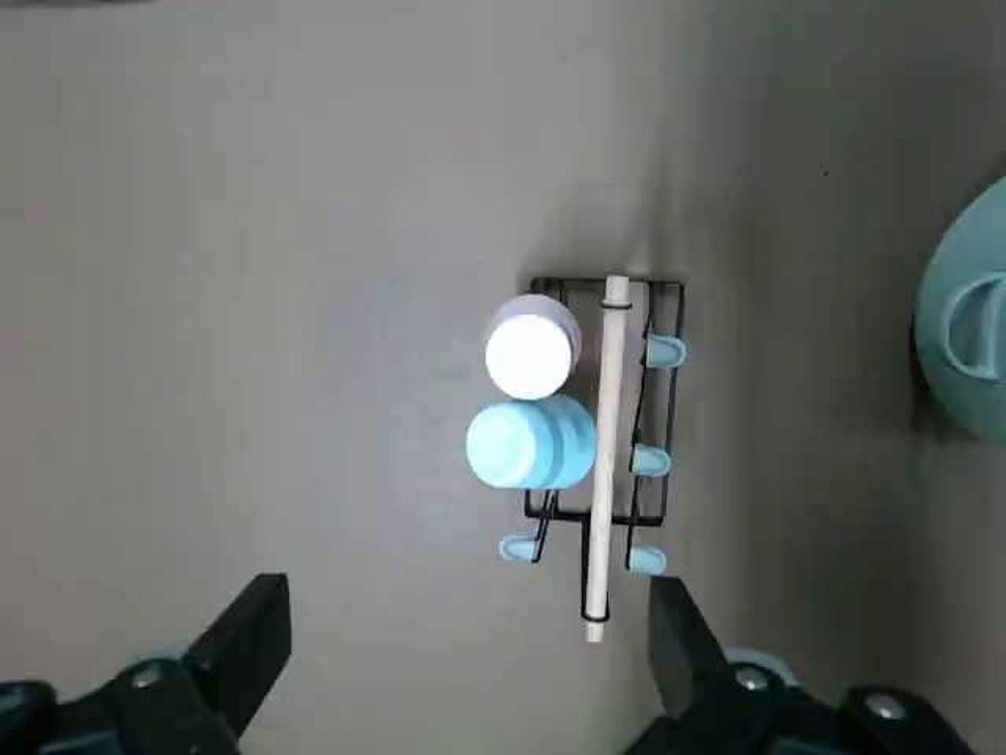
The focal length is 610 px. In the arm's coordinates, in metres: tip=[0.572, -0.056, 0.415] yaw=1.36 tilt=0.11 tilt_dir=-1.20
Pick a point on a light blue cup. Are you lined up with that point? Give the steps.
Light blue cup: pixel (522, 444)
Where the gripper would land: (535, 393)
Offset right in the picture: about -0.009 m
Offset up in the picture: about -0.035 m
Picture right, in the arm's axes = (cos(yaw), sin(yaw)) = (cos(1.36), sin(1.36)) = (0.209, 0.978)
Picture up, in the arm's axes = (-sin(yaw), cos(yaw)) = (-0.978, 0.209)
Move = offset right * picture right + offset up * picture up = -0.009 * (0.209, 0.978) + (-0.035) * (-0.978, 0.209) = (0.032, -0.016) m
Goal = tip + move = (0.572, -0.056) + (0.032, -0.016) = (0.604, -0.072) m
Distance to move = sqrt(0.032^2 + (-0.016)^2) = 0.036 m
Lined up (within 0.02 m)? 0.036 >= 0.02, so no
